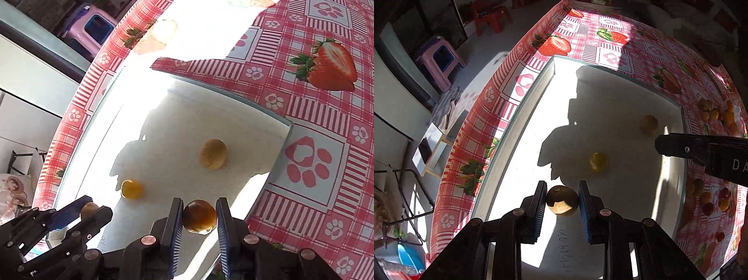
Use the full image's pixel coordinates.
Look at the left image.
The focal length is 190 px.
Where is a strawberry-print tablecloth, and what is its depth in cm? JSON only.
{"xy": [320, 162], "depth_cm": 14.5}
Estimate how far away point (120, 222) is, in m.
0.20
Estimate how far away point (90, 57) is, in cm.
109.2
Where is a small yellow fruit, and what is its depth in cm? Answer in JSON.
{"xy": [131, 189], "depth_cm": 18.2}
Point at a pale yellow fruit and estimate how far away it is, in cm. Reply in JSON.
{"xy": [213, 154], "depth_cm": 15.9}
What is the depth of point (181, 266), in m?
0.16
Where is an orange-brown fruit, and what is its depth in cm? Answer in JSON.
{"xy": [200, 215], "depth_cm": 11.6}
